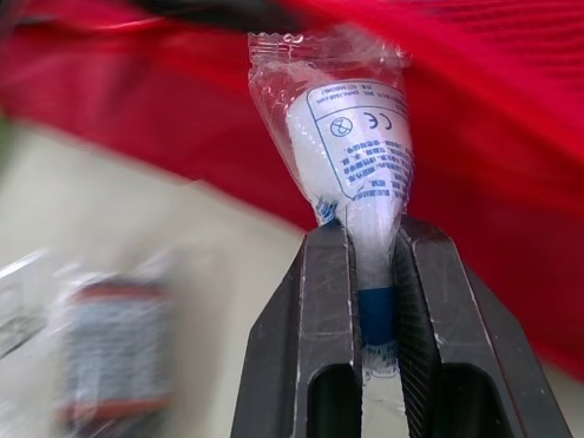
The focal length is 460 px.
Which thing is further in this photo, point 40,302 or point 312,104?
point 40,302

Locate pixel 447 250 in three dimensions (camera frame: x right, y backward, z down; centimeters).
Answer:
(2.5, -7.2, 0.5)

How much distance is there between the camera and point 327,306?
2.52 inches

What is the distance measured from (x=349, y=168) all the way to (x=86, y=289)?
0.351ft

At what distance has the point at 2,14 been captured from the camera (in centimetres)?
13.4

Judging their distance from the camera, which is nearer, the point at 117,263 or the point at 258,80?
the point at 258,80

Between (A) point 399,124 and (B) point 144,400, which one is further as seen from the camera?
(B) point 144,400

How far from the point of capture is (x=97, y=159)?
19.2 centimetres

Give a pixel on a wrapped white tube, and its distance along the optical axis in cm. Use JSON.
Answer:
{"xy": [354, 142], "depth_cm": 9.1}

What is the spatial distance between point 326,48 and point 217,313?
0.300ft

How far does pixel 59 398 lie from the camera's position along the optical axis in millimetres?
163

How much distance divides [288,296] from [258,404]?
0.016 m

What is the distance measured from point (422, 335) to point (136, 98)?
164mm

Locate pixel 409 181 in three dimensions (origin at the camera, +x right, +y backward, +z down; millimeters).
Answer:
(24, -93, -8)

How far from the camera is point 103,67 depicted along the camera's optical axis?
19.8cm

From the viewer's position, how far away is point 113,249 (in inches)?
6.85

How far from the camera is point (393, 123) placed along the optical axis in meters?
0.096

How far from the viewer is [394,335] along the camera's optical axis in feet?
0.262
